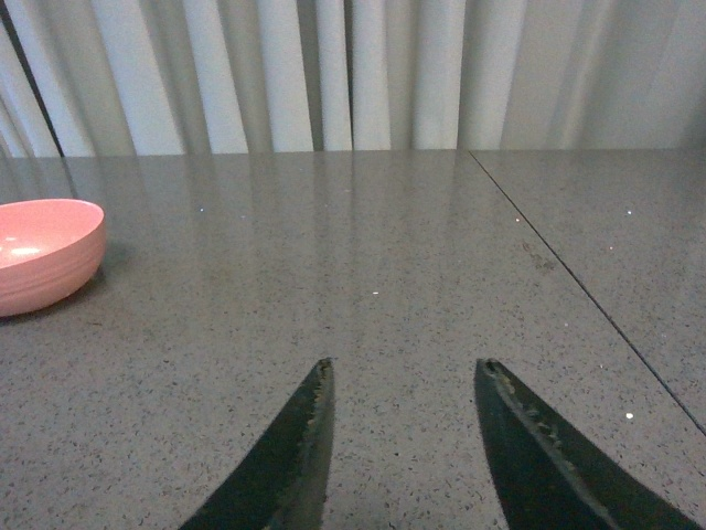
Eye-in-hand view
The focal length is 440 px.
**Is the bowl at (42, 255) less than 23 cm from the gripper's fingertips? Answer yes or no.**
no

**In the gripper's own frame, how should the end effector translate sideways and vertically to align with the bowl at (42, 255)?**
22.4 cm left and 7.2 cm down

